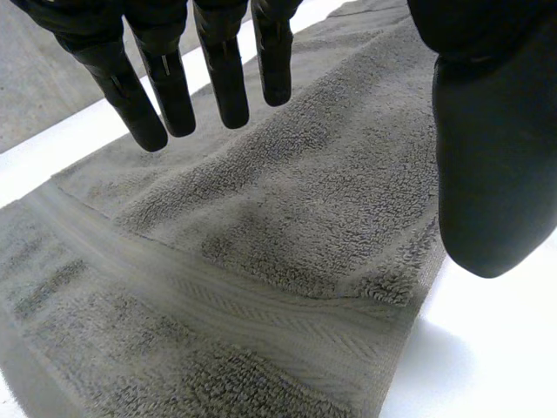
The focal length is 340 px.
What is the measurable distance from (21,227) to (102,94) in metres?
0.507

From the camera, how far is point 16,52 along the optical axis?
0.586 meters

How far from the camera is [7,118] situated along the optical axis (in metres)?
0.600

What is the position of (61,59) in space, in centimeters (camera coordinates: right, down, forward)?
(-40.8, -28.5, 63.4)

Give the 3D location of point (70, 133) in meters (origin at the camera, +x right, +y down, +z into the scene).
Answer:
(-0.358, -0.135, 0.583)

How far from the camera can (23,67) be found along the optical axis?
597 mm

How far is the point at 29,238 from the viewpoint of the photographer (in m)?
0.269

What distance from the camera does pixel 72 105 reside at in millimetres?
665

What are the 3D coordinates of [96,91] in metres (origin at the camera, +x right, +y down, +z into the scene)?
(-0.372, -0.244, 0.689)

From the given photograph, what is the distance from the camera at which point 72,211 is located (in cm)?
28.4

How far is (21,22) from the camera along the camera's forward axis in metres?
0.582

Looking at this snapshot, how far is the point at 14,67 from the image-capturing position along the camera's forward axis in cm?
58.9

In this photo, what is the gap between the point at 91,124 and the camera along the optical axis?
0.589m
